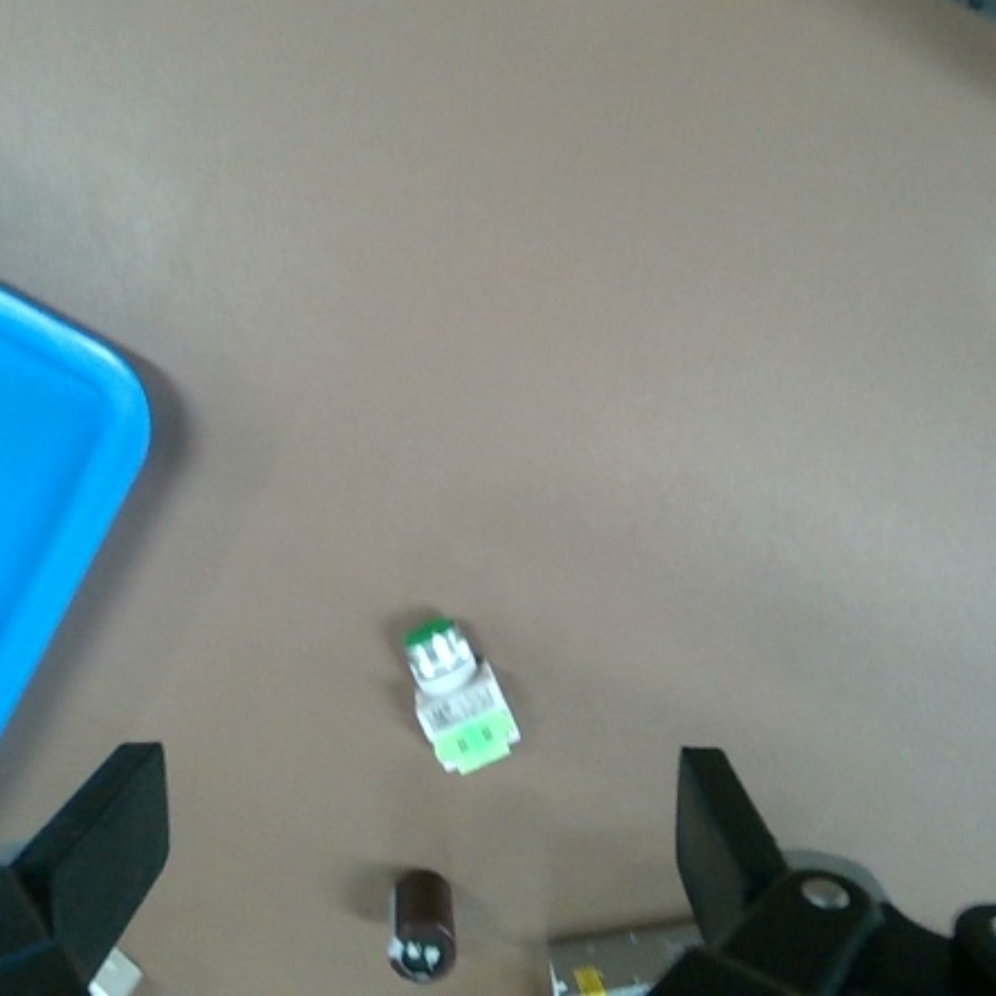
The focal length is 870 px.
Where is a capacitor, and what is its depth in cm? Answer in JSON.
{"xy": [420, 905], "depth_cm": 39.0}
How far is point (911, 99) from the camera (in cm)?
38.8
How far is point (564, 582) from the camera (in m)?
0.405
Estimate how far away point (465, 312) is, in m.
0.388
